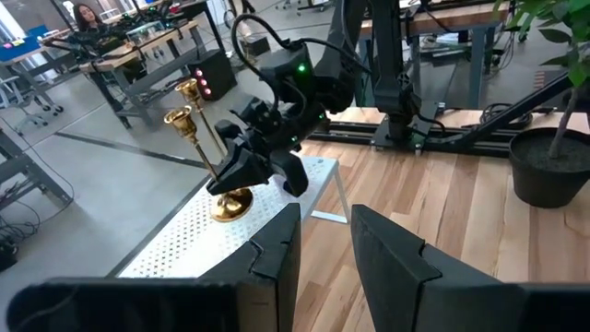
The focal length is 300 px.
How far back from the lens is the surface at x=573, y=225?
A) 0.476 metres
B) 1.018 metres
A) 0.476 metres
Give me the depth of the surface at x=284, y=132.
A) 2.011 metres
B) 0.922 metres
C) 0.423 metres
C) 0.423 metres
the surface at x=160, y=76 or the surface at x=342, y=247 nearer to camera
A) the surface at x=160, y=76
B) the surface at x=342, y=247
B) the surface at x=342, y=247
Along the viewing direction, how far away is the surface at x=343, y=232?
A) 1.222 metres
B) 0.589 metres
B) 0.589 metres
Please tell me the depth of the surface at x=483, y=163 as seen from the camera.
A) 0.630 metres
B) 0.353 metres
A) 0.630 metres
